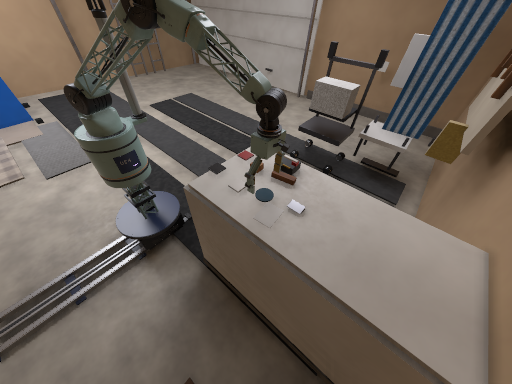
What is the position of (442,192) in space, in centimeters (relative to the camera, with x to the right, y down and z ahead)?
(162.3, 0.4, 173.5)

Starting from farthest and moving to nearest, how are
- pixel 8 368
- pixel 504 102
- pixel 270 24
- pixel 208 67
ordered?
pixel 208 67 > pixel 270 24 > pixel 8 368 > pixel 504 102

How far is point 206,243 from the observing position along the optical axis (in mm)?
1300

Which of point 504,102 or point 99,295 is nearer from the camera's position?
point 504,102

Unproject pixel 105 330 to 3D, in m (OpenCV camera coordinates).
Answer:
(-0.973, 0.895, 1.289)

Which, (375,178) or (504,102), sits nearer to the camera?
(504,102)

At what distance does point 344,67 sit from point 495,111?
3297 mm

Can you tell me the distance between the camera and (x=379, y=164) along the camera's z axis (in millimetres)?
2591

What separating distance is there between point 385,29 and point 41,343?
515.7 cm

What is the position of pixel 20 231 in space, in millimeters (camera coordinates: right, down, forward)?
(-2093, 351, 1772)

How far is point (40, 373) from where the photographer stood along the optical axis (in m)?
1.14

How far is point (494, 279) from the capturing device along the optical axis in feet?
2.28

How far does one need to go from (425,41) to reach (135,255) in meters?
3.21

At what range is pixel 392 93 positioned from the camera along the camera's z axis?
3.45 m

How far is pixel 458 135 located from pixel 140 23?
197.0 cm

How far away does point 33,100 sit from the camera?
372.2 centimetres

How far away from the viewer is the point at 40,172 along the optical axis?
7.641 feet

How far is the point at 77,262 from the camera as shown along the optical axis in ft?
5.24

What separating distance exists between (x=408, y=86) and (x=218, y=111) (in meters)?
2.78

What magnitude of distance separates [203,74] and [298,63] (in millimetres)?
2627

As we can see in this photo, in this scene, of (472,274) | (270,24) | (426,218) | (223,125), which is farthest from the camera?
(270,24)

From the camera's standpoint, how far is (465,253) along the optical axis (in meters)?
0.79

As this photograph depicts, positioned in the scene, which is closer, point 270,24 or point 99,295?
point 99,295
